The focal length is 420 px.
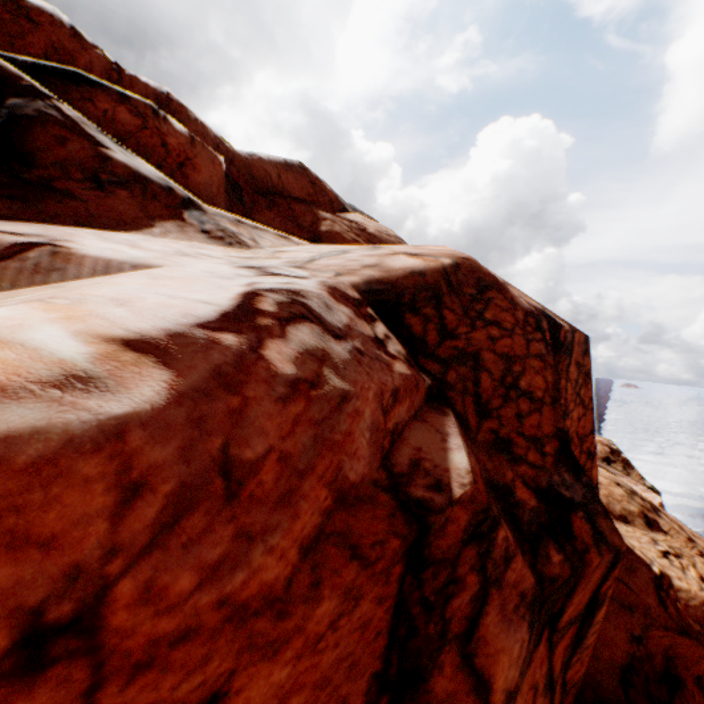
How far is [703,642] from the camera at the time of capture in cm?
973

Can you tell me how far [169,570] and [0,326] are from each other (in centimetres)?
178

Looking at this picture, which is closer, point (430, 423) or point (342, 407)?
point (342, 407)

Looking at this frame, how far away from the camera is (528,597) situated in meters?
4.82

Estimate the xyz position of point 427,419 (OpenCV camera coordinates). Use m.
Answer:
(0.94, 0.85, 5.25)

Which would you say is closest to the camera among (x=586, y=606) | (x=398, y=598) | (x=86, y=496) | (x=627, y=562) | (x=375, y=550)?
(x=86, y=496)

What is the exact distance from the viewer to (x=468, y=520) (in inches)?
172

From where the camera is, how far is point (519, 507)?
5.44 meters

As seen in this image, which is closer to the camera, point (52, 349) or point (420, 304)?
point (52, 349)

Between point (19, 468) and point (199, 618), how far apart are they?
4.77 ft

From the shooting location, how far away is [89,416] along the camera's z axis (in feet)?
6.44

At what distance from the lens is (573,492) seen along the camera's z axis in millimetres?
6077

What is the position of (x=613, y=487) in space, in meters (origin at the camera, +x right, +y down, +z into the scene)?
(9.33, 4.87, 15.10)

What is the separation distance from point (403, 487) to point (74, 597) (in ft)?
9.73

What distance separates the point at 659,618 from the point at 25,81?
19361 mm

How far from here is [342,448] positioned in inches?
150

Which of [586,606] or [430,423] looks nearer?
[430,423]

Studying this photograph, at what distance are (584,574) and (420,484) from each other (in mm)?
3233

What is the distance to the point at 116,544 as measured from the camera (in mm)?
2090

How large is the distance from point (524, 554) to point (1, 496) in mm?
5253

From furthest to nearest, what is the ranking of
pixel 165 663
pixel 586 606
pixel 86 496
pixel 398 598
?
pixel 586 606 → pixel 398 598 → pixel 165 663 → pixel 86 496

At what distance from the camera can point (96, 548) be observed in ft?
6.64

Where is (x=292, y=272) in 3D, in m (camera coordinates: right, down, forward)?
(-0.95, -1.24, 6.79)
